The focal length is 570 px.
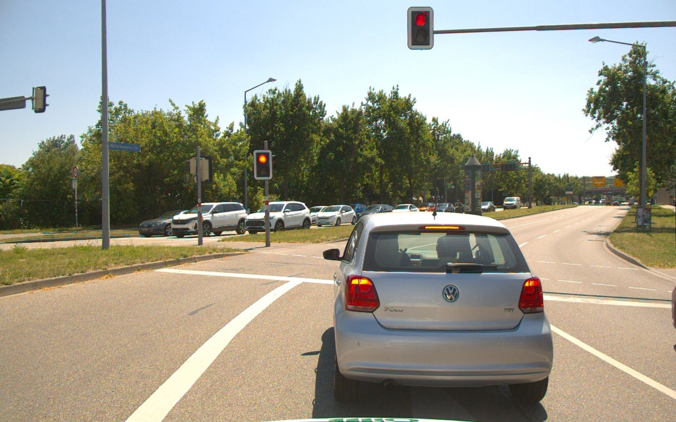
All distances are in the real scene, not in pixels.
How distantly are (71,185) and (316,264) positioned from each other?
27.7 meters

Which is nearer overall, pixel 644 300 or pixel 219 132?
pixel 644 300

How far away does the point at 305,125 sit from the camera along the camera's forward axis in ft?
153

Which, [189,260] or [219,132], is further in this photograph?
[219,132]

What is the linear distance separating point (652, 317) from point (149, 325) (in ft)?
22.6

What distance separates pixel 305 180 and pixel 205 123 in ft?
66.3

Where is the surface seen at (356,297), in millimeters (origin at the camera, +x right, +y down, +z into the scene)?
(93, 620, 4124)

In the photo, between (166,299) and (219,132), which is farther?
(219,132)

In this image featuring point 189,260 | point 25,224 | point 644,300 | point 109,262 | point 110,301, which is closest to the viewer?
point 110,301

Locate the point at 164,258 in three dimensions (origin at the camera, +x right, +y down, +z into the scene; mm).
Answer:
(-4384, 1191, 13917)

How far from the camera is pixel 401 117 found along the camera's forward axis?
65.5 metres

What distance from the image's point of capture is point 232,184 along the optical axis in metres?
48.0

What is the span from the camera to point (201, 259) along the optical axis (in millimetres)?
15103

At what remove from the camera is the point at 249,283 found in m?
11.1

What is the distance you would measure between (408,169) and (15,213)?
1458 inches

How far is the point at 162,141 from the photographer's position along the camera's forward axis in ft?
121

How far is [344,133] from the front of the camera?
5331 centimetres

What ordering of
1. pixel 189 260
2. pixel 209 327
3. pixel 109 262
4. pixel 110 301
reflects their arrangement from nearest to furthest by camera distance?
pixel 209 327
pixel 110 301
pixel 109 262
pixel 189 260

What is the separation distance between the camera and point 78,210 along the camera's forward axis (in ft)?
123

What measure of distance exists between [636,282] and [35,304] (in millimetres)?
11472

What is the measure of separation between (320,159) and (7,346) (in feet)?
160

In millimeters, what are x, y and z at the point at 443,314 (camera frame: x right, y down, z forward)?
(699, 715, 3980)

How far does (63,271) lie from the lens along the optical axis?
11.0 meters
